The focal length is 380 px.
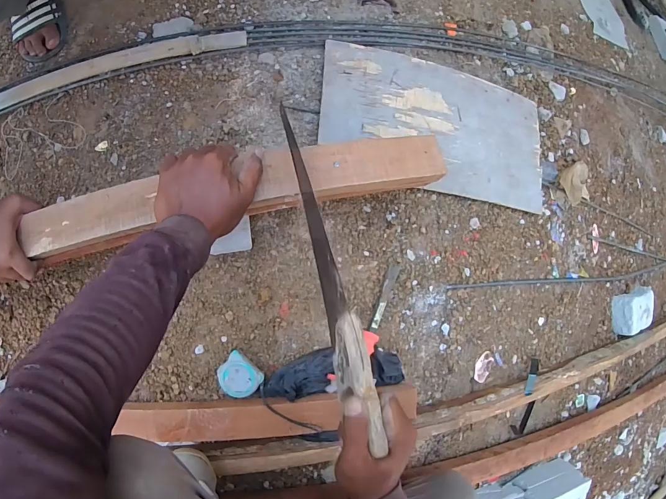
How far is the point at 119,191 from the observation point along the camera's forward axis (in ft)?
1.329

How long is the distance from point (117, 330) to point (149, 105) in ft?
1.547

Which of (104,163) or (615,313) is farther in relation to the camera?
(615,313)

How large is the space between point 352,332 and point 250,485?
472 millimetres

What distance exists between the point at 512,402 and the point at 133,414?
705 mm

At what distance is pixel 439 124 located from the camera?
2.185 feet

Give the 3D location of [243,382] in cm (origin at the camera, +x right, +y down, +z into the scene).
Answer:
(-13.8, 20.6, 55.8)

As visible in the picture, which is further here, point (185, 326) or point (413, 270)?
point (413, 270)

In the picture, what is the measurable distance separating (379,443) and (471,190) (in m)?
0.523

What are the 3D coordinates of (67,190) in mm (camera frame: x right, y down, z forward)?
(-438, -109, 520)

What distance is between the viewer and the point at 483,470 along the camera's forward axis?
2.123 feet

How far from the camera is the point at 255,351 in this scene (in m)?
0.597

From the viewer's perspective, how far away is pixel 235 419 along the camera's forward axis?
1.766 feet

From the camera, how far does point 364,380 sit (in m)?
0.331

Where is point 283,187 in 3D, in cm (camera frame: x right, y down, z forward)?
(-5.8, -7.3, 44.1)

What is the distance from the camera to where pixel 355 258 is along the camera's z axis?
0.642 metres

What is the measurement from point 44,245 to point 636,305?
1280 millimetres

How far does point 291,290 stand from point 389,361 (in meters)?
0.206

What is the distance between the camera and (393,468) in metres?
0.308

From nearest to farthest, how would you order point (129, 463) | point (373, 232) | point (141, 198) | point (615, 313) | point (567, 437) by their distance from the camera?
point (129, 463) → point (141, 198) → point (373, 232) → point (567, 437) → point (615, 313)

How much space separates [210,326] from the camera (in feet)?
1.902

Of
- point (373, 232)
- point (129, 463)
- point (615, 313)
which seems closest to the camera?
point (129, 463)

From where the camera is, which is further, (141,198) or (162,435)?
(162,435)
